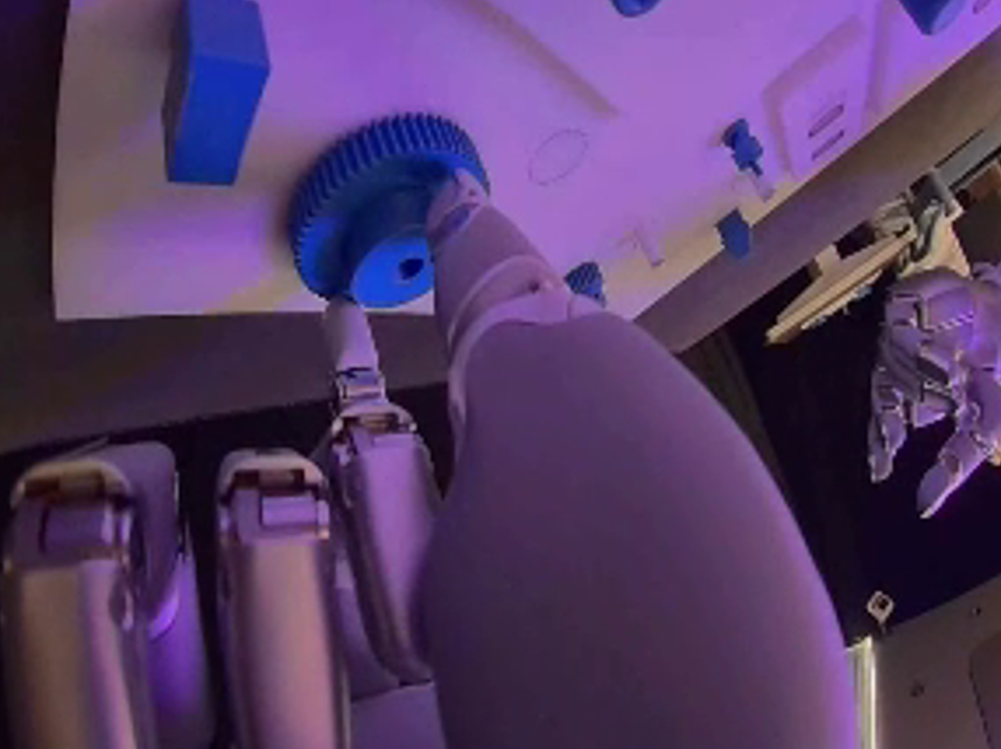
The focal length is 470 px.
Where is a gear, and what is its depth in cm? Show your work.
Position in the image: (383, 208)
Edge pixels: (327, 298), (433, 116)
Span in pixels = √((433 - 327)² + (298 - 116)²) = 211 px
True span ≈ 5.3 cm
Depth = focal length · true span / span in pixels = 470 · 5.3 / 211 = 11.8 cm
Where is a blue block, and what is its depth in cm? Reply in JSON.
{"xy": [211, 75], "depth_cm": 5.6}
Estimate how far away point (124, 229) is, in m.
0.10
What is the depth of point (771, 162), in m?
0.23
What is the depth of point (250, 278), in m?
0.14
